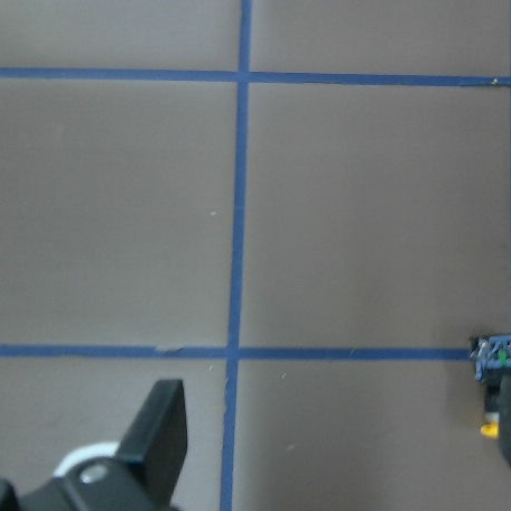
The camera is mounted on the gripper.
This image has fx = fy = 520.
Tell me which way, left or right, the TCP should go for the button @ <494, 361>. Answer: Right.
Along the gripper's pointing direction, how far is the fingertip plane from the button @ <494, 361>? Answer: 10.0 inches.
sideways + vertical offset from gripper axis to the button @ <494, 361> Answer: Right: 5.4 inches and down: 3.6 inches.
